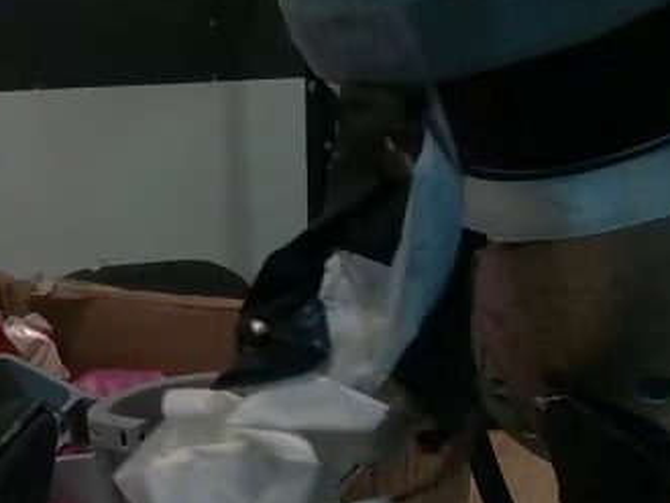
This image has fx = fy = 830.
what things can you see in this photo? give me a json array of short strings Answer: ["crumpled white material", "grey round container", "brown cardboard box", "pink item", "white panel", "dark gripper parts"]
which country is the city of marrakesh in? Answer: marrakesh is in morocco.
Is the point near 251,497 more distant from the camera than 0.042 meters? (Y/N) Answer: Y
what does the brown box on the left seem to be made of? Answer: it looks like it's made of cardboard.
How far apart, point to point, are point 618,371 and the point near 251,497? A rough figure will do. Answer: approximately 0.06 meters
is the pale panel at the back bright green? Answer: no, it's whitish grey.
